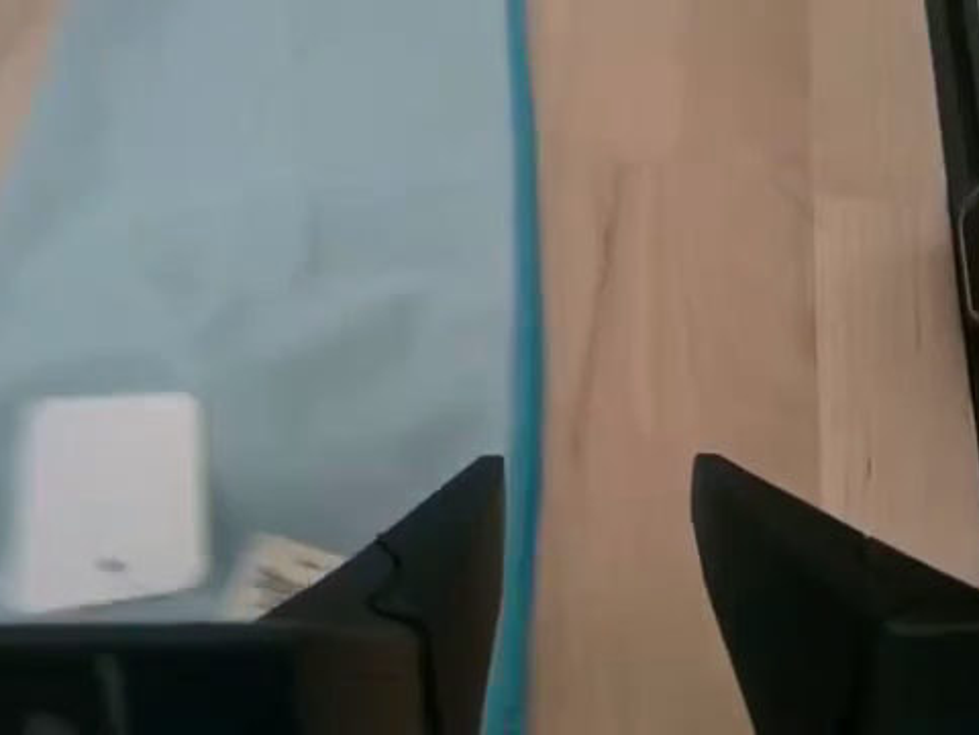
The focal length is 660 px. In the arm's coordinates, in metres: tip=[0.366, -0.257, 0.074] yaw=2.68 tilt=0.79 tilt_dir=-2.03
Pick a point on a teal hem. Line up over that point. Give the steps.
Teal hem: at (521, 286)
Where the gripper would land: (580, 565)
Error right in the image ≈ -0.017 m
Error up in the image ≈ 0.089 m
Image right, in the arm's axes = (cos(yaw), sin(yaw)) = (cos(2.68), sin(2.68)) = (-0.895, 0.445)
Image up, in the arm's axes = (-sin(yaw), cos(yaw)) = (-0.445, -0.895)
Move = error right × image right + error up × image up = -0.017 × (-0.895, 0.445) + 0.089 × (-0.445, -0.895) = (-0.024, -0.087) m
Target = tip + move = (0.366, -0.257) + (-0.024, -0.087) = (0.342, -0.344) m
Length of the move = √((-0.024)² + (-0.087)²) = 0.090 m
Lined up already (within 0.02 m)? 0.090 ≥ 0.02, so no
